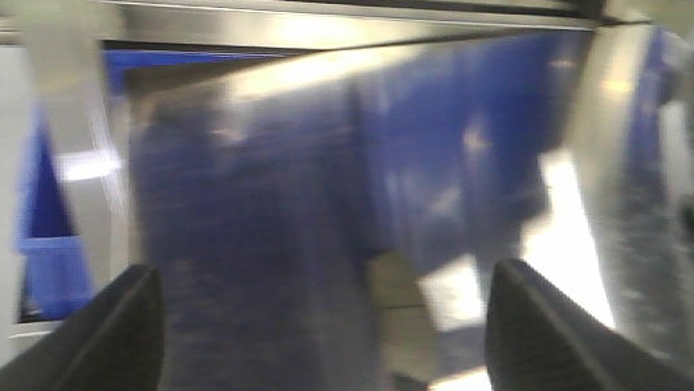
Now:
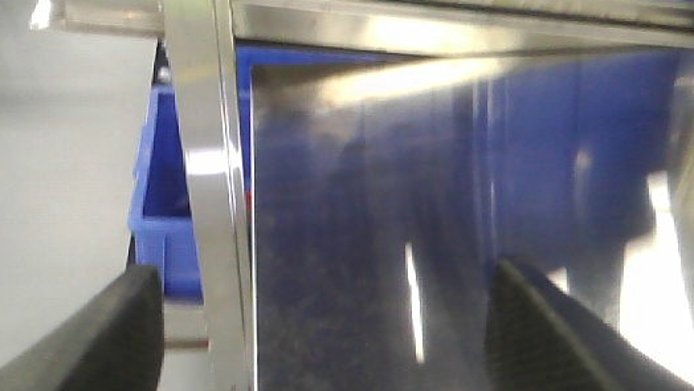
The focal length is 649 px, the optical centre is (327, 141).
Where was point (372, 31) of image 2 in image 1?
[247, 27]
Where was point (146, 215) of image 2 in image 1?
[36, 236]
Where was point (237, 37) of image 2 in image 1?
[104, 42]
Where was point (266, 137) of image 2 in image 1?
[137, 146]
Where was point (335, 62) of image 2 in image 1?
[212, 63]
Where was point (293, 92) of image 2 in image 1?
[166, 96]
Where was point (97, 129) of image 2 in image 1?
out of view
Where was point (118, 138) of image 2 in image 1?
[10, 151]
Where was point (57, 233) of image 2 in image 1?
out of view
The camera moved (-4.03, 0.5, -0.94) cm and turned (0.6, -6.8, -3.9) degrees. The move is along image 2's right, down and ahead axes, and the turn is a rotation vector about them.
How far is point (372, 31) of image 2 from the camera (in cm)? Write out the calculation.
Match in image 1: (247, 27)
Lens distortion: small
With the camera's turn undone = (247, 27) rotated by (-0.6, 6.8, 3.9) degrees = (332, 32)
Parallax in x = 332 - 372 = -40 px
Pixels from centre = 332 - 327 = 5 px
Depth = (focal length * move right - pixels from centre * move ahead) / parallax = (649 * (-4.03) - 5 * (-0.94)) / (-40) = (-2615.47 - (-4.7)) / (-40) = -2610.77 / (-40) = 65.3 cm
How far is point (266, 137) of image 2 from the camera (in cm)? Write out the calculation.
Match in image 1: (137, 146)
Lens distortion: small
With the camera's turn undone = (137, 146) rotated by (-0.6, 6.8, 3.9) degrees = (218, 143)
Parallax in x = 218 - 266 = -48 px
Pixels from centre = 218 - 327 = -109 px
Depth = (focal length * move right - pixels from centre * move ahead) / parallax = (649 * (-4.03) - (-109) * (-0.94)) / (-48) = (-2615.47 - 102.46) / (-48) = -2717.93 / (-48) = 56.6 cm
